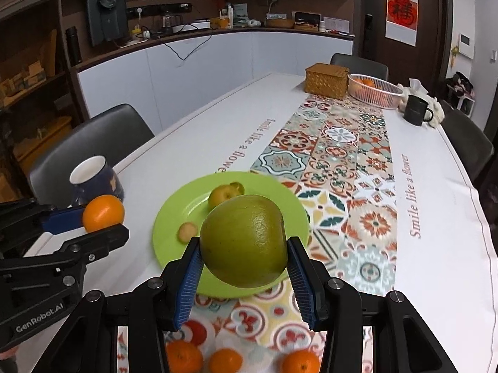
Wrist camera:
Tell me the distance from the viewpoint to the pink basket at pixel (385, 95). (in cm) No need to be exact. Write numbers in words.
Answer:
sixty-four centimetres
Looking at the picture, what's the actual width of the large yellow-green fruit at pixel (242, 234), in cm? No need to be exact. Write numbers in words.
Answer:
four centimetres
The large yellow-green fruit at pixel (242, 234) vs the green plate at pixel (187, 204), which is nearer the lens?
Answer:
the large yellow-green fruit
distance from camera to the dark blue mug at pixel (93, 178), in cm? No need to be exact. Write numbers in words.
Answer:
twenty-eight centimetres
